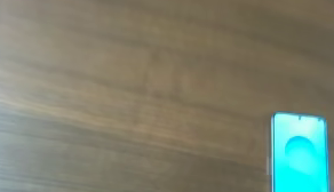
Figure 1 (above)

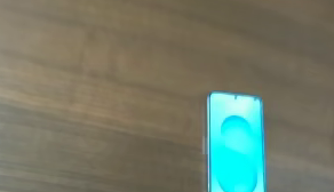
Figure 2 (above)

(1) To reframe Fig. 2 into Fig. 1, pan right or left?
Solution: left
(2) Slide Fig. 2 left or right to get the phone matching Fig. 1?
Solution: right
